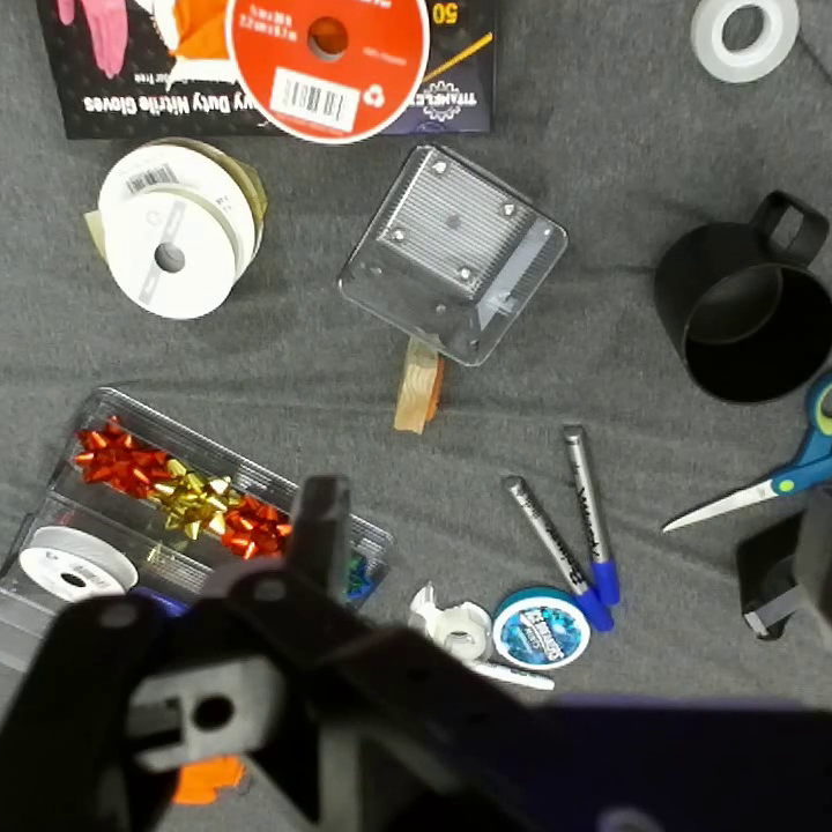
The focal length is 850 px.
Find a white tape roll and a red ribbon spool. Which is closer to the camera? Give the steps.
White tape roll: at (708, 41), depth ≈ 47.7 cm
Red ribbon spool: at (378, 58), depth ≈ 42.6 cm
Depths: 42.6 < 47.7
Closer to the camera: red ribbon spool
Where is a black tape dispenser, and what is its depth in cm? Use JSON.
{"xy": [765, 559], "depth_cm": 64.6}
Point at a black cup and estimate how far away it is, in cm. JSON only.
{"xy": [742, 303], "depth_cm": 54.9}
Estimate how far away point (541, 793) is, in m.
0.072
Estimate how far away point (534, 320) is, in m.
0.584
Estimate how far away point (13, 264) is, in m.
0.588
